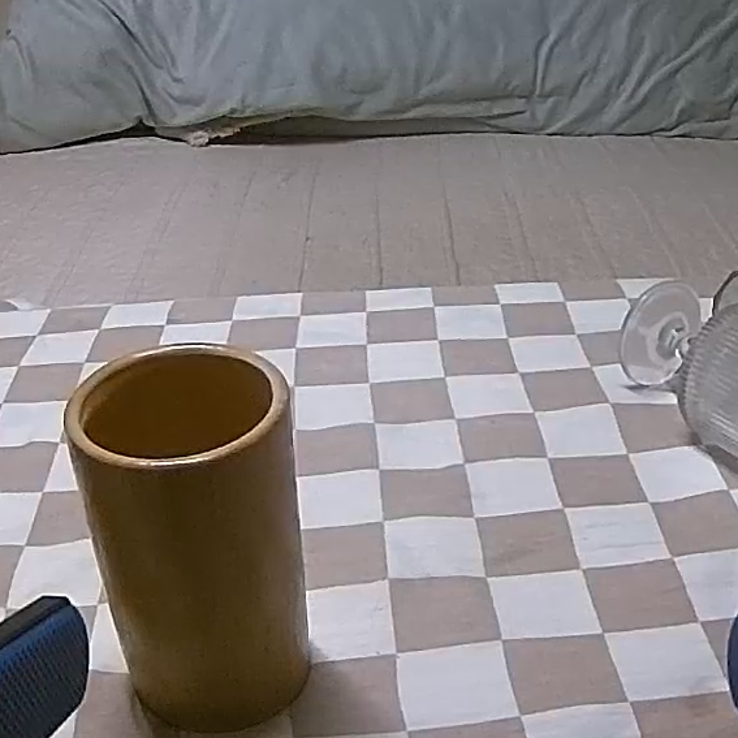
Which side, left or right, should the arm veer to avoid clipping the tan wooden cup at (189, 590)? Right
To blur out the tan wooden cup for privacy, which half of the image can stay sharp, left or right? Right
